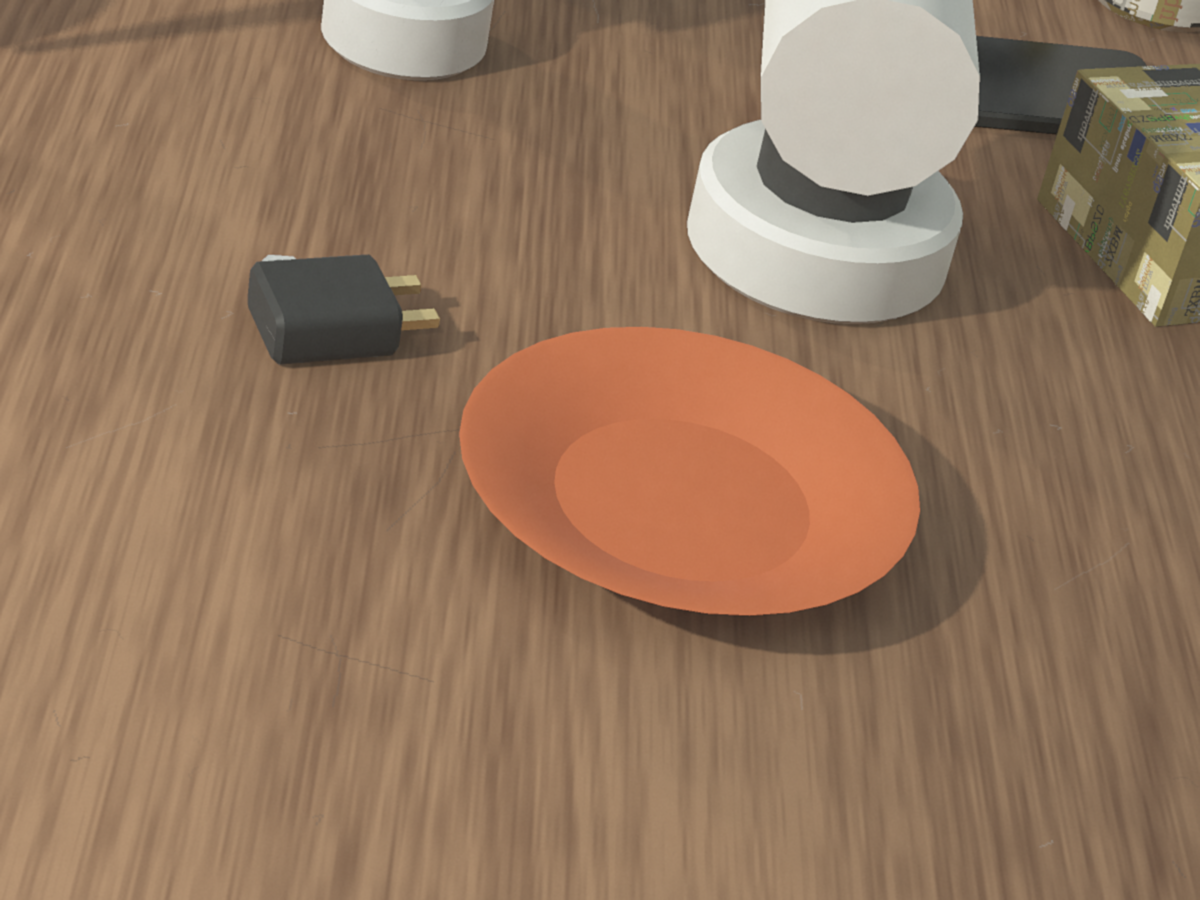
- the spot at (979, 61)/the charger at (331, 308) farther from lens: The spot at (979, 61).
- the spot at (1056, 257)/the plate at (689, 470) farther from lens: The spot at (1056, 257).
- the spot at (451, 43)/the spot at (765, 94) farther from lens: The spot at (451, 43).
- the spot at (848, 83)/the spot at (662, 736) farther from lens: The spot at (848, 83).
- viewer distance to the spot at (1060, 282): 1.013 metres.
